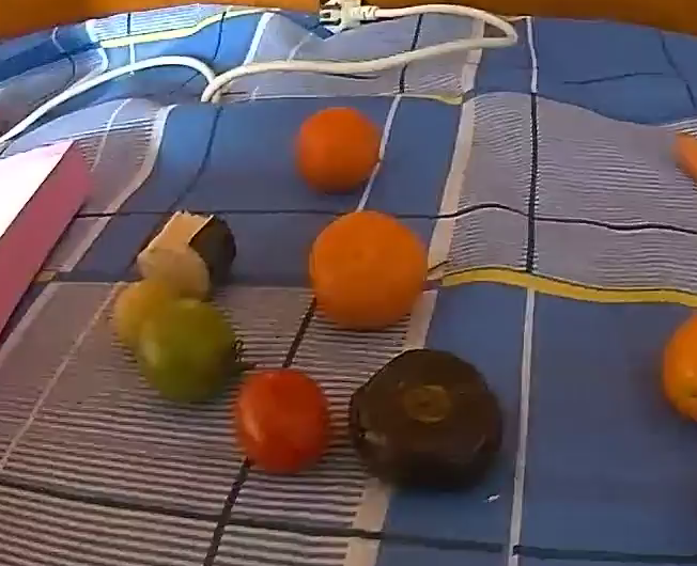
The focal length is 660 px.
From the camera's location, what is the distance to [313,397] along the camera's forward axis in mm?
181

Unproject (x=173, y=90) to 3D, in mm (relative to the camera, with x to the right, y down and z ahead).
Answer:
(-128, -139, 446)

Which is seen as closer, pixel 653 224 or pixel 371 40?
pixel 653 224

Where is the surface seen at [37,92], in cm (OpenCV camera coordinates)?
(-28.4, -17.8, 52.8)

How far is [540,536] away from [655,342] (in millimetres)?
88

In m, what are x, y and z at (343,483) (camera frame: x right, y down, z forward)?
(-0.002, 0.055, 0.176)

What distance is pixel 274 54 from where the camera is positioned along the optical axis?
0.451m

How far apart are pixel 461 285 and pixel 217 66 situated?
32.2 centimetres

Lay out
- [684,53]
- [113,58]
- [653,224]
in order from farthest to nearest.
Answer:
[113,58]
[684,53]
[653,224]

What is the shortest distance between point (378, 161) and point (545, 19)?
0.741 ft

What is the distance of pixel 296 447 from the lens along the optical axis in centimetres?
17.6

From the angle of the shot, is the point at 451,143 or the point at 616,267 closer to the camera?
the point at 616,267

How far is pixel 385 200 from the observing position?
29.7cm

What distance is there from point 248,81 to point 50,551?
30.5 centimetres

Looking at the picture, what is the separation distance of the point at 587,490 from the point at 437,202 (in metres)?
0.158

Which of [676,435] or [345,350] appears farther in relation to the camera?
[345,350]

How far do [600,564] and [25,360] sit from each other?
0.730 feet

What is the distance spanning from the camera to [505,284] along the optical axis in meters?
0.238

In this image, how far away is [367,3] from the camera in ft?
1.641

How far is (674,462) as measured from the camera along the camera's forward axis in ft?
0.538

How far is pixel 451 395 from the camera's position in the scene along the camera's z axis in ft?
0.566

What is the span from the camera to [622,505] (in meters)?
0.156

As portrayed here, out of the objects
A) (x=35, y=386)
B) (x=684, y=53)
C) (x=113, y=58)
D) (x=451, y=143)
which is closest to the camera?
(x=35, y=386)
